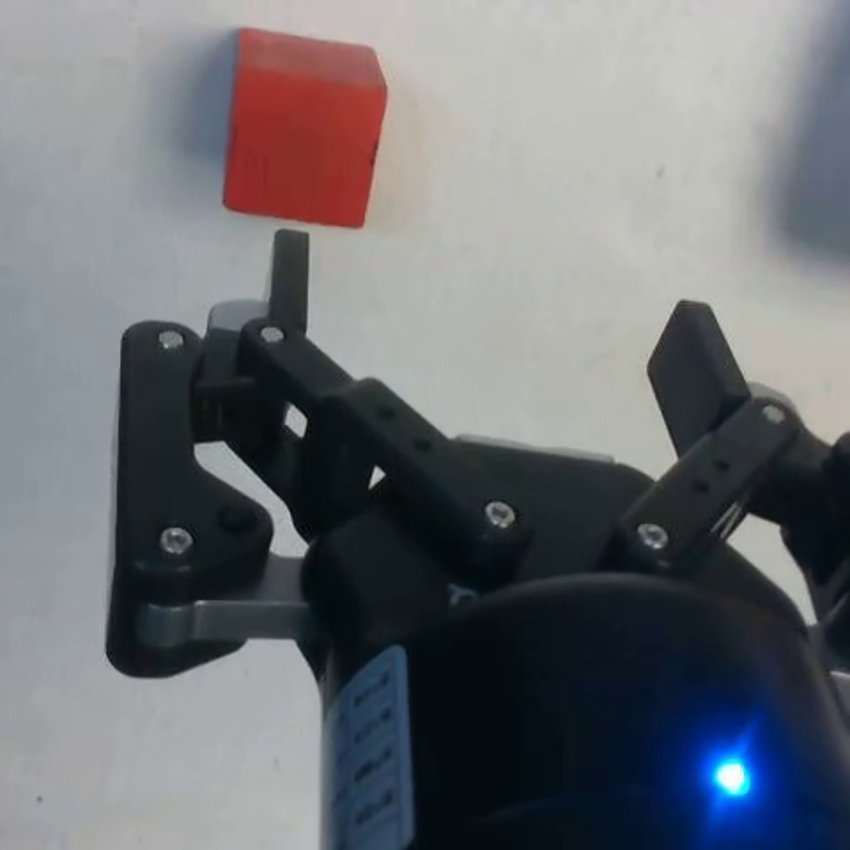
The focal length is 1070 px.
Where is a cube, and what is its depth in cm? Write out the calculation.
Position in the image: (309, 96)
Endpoints: (230, 117), (377, 140)
Size in pixels = sqrt((377 - 230)^2 + (140 - 117)^2) = 149 px
True size: about 4.9 cm
Distance from the camera = focal length * true size / size in pixels = 1070 * 4.9 / 149 = 35.2 cm
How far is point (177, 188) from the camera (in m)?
0.417
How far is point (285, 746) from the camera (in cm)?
59.9
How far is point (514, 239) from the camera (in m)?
0.438
